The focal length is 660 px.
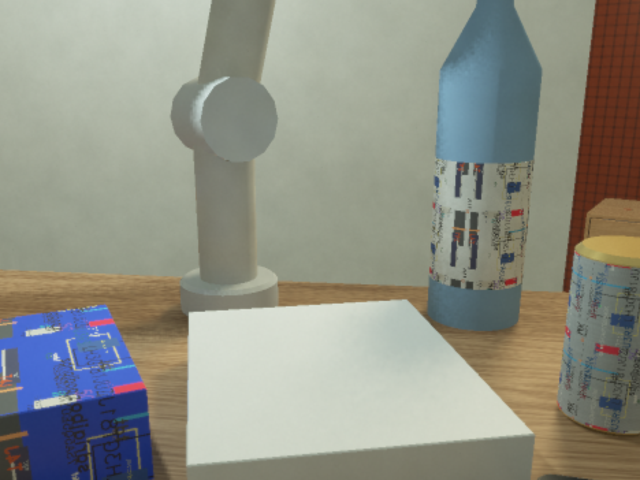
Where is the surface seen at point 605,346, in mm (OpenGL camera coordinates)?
(181, -68, -423)

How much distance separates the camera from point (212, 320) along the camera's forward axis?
1.704 feet

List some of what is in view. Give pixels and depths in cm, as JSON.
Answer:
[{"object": "bottle", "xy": [484, 164], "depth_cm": 57.7}, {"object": "can", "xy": [620, 332], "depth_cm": 41.6}, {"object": "box", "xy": [51, 412], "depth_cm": 34.6}]

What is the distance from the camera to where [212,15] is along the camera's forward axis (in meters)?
0.593

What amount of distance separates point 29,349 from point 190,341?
11.2 centimetres

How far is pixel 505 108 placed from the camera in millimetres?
565

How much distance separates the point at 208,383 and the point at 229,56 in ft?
1.011

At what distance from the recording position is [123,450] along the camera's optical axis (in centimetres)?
36.9

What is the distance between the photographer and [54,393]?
0.361 meters

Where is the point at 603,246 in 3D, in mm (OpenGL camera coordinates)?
(183, -5, -433)

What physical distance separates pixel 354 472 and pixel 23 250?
977mm

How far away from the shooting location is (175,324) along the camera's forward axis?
0.624 metres

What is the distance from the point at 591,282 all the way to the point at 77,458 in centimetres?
32.9

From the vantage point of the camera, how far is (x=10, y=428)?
0.339 meters

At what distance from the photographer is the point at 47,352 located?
415 millimetres
